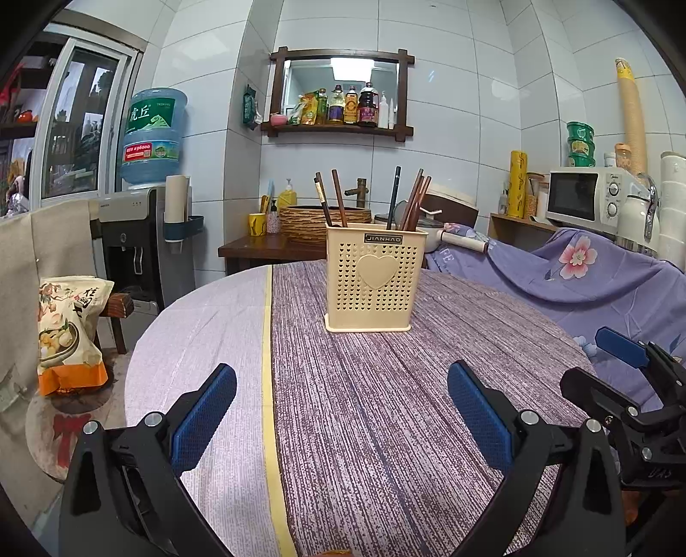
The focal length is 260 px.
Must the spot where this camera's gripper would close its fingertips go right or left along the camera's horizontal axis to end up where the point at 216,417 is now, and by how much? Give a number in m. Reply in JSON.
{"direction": "left", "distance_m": 0.049}

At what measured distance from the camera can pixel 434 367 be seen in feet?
1.02

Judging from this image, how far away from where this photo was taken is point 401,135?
113.0cm

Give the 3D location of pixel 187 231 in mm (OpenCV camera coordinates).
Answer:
(-554, -201, 804)

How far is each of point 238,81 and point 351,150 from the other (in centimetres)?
66.8

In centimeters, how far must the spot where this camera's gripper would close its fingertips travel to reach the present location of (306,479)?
11.8

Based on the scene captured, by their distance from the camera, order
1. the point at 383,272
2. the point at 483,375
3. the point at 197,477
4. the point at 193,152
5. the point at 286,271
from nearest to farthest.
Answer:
the point at 197,477, the point at 483,375, the point at 383,272, the point at 286,271, the point at 193,152

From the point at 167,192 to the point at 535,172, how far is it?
168.5 centimetres

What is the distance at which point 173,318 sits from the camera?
0.38 m

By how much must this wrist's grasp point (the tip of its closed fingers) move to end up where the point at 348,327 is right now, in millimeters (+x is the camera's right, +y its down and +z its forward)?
(9, 24, 260)

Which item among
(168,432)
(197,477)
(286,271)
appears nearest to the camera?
(168,432)

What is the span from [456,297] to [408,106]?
3.700 feet

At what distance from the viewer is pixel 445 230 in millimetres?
920

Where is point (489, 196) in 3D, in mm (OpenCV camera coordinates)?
(821, -513, 1246)

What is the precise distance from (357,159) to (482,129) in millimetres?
751

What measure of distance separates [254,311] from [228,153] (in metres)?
0.81

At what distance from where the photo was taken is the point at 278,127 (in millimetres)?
1107

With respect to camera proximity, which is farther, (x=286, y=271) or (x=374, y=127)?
(x=374, y=127)

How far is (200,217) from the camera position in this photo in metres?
0.89

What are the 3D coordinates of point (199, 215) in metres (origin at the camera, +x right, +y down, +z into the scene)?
(-0.598, -0.304, 0.953)

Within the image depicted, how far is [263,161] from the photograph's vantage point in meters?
1.24

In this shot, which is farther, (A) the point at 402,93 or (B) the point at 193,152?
(A) the point at 402,93

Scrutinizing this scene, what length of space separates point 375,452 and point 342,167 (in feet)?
4.26

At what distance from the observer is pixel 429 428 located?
0.703 feet

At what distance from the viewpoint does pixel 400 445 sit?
0.20 m

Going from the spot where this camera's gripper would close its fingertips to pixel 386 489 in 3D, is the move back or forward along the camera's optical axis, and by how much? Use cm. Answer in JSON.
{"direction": "forward", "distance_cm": 2.3}
